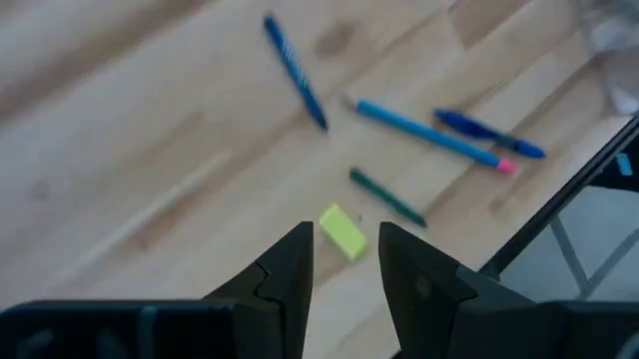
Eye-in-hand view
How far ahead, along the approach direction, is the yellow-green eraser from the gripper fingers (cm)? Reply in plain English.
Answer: Around 13.5 centimeters to go.
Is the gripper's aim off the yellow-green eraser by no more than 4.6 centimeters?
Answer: no
